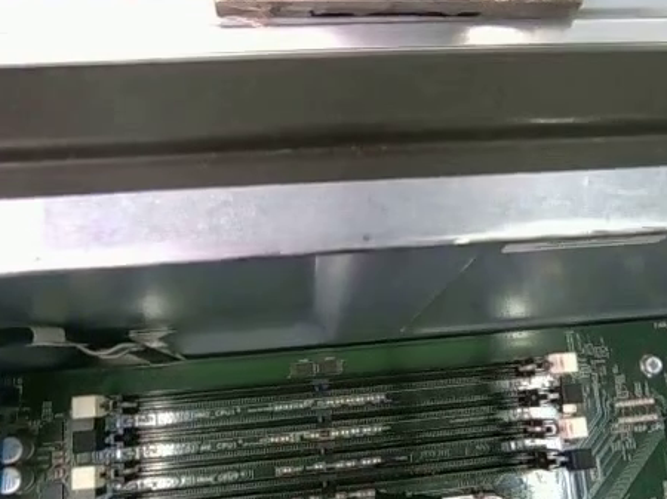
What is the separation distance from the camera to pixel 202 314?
0.148m

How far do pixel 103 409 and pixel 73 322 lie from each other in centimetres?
4.2

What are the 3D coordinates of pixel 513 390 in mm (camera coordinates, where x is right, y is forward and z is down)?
(62, 195, 48)

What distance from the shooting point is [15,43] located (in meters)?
0.248

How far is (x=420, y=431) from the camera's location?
191mm

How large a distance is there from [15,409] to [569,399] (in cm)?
17.9

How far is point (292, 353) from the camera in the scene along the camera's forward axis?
196 millimetres

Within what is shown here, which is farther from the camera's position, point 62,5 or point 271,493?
point 62,5

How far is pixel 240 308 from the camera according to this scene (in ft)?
0.467

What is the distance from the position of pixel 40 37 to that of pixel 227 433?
0.582 ft

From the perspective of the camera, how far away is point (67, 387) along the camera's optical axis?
0.638ft

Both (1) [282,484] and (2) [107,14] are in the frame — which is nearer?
(1) [282,484]

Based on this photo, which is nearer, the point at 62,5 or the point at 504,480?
the point at 504,480

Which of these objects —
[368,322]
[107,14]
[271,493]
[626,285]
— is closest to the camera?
[626,285]

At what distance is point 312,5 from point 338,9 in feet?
0.039

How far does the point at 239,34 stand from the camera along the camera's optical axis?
256 mm

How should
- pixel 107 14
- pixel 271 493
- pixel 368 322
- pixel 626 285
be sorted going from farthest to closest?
pixel 107 14, pixel 271 493, pixel 368 322, pixel 626 285

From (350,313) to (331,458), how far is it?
0.211 ft

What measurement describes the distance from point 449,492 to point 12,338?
136 mm

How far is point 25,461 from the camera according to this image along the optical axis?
186 mm

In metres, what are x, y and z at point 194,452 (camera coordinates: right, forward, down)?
(-0.045, 0.188, 0.066)

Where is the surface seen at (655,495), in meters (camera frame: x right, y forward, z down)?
(0.112, 0.189, 0.085)

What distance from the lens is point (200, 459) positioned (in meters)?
0.187
